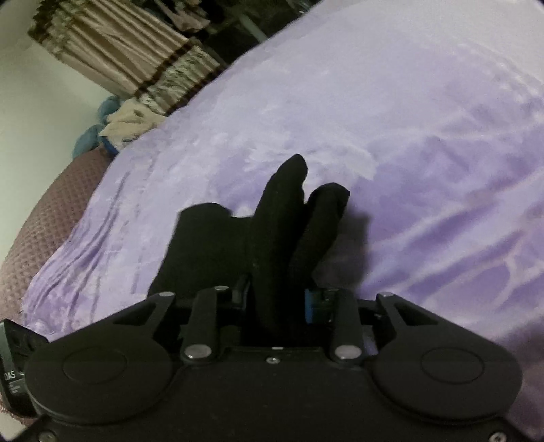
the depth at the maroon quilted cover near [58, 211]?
It's about 104.3cm away.
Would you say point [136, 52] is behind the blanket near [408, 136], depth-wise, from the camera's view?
Yes
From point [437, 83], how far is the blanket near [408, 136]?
Best guess: 7.8cm.
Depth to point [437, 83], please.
17.7cm.
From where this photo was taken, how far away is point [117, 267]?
About 59.5cm.
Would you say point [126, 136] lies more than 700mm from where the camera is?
Yes
